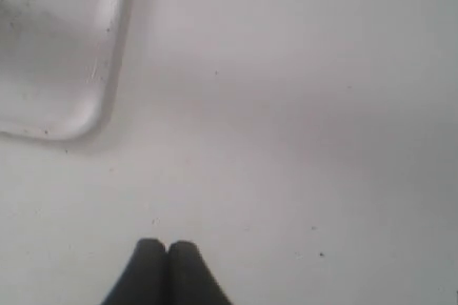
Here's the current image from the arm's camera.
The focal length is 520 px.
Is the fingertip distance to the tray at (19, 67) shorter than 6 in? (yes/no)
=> no
